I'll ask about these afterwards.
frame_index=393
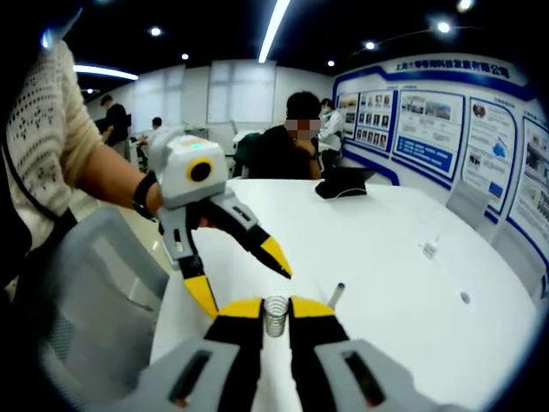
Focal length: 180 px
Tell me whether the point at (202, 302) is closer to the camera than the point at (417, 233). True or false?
true

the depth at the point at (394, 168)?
236.5 centimetres

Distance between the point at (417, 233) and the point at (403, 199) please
32.6 centimetres

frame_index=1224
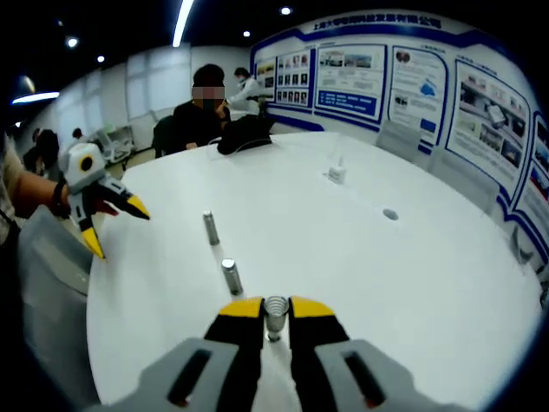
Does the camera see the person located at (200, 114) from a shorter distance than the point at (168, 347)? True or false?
false

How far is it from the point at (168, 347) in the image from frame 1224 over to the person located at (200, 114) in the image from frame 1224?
105.0 centimetres

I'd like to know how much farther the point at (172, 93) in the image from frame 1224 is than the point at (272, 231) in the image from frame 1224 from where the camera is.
284.8 centimetres

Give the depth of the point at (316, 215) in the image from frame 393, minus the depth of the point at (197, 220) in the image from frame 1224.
18.1 centimetres

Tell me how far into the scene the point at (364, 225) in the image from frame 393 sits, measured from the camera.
46.5 centimetres

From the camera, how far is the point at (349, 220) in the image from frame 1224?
32.2 centimetres

